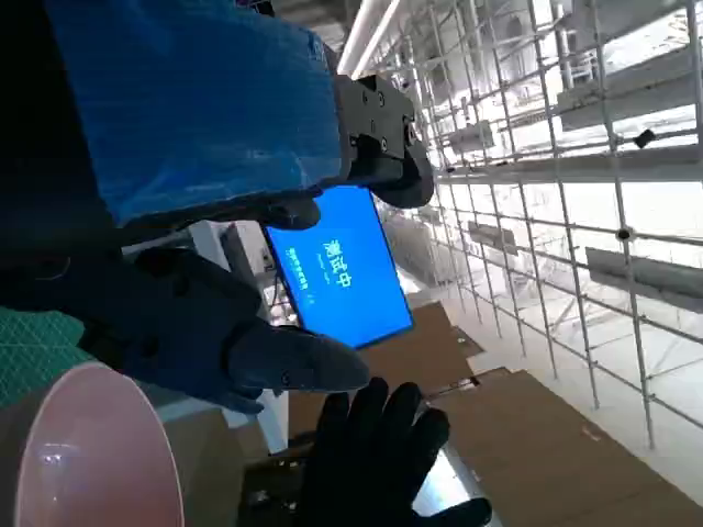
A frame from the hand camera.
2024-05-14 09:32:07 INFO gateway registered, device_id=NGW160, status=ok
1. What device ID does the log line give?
NGW160
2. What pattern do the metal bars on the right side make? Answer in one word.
Grid
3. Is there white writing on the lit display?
Yes, there is.
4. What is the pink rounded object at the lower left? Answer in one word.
Bowl
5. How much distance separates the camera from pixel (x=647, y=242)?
9.6 ft
